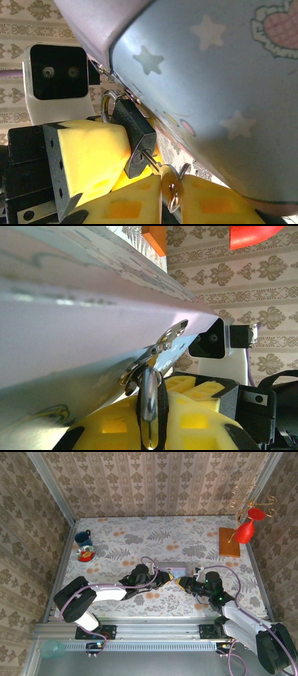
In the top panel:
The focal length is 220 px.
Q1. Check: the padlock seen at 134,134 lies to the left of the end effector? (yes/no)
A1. yes

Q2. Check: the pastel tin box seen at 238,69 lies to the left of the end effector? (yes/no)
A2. no

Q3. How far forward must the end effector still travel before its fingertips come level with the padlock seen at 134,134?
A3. about 0.7 in

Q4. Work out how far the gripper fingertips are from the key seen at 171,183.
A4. about 0.4 in

